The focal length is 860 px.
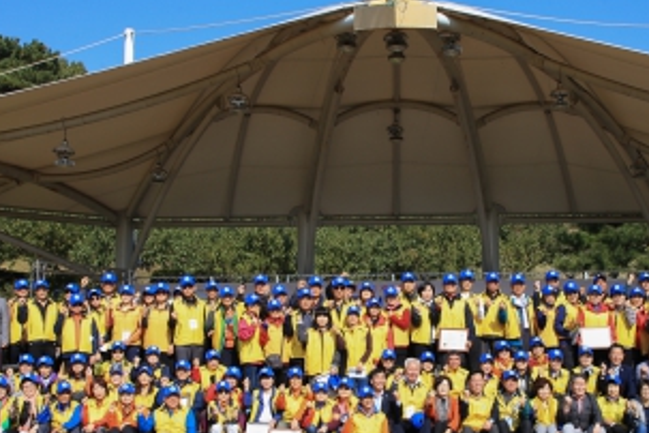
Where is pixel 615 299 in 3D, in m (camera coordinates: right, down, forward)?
(3.65, 1.03, 10.55)

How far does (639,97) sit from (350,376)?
20.7ft

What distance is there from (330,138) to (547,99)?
4.62 meters

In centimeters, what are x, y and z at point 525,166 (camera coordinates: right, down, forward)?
(454, -114, 1932)

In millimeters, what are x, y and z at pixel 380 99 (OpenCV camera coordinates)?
(1156, -2372, 17866)

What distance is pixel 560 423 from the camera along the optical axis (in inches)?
358

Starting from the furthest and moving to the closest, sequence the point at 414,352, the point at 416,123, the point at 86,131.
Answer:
1. the point at 416,123
2. the point at 86,131
3. the point at 414,352

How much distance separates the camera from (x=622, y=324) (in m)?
10.3

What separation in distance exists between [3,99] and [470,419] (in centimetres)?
699

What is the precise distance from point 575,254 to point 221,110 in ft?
76.0

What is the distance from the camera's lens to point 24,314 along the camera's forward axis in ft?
36.4

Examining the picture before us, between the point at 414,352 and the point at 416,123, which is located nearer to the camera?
the point at 414,352

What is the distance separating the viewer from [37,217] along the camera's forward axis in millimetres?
20230

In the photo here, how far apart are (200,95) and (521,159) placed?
730 cm

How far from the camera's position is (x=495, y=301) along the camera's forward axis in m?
10.7

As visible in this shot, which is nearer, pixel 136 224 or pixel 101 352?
pixel 101 352

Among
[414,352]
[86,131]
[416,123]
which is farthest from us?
[416,123]

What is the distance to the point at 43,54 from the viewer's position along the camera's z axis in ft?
137

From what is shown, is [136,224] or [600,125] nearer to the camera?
[600,125]

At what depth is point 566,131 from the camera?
18.0 meters

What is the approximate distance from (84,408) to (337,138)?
1035 centimetres

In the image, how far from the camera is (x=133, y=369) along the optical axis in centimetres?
1025

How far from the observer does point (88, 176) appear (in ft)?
59.2
